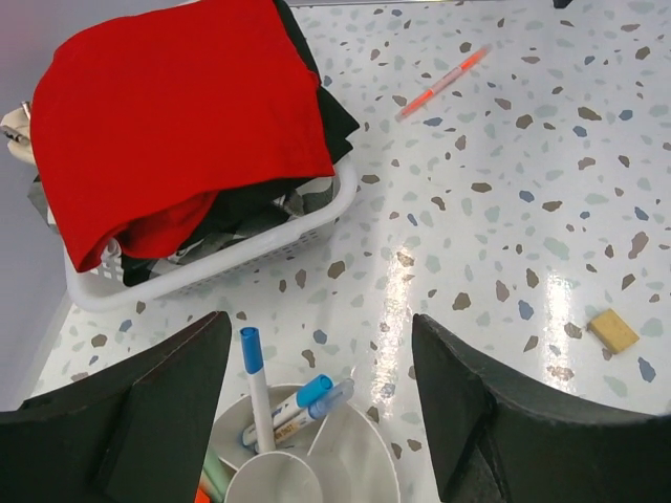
Prompt: Which is farther from the spot the photo was taken from, the pale green highlighter at [215, 477] or pixel [105, 458]?
Response: The pale green highlighter at [215, 477].

Prompt: Which is farther from the spot the photo was taken from, pixel [224, 95] or pixel [427, 278]?
Response: Pixel [427, 278].

Prompt: need distance the pale green highlighter at [215, 477] to pixel [526, 84]
Report lengths in inches.
Response: ~19.8 in.

Prompt: What is the Euclidean distance between pixel [17, 373] and pixel [16, 105]? Report lengths in inches.
Response: ~11.2 in.

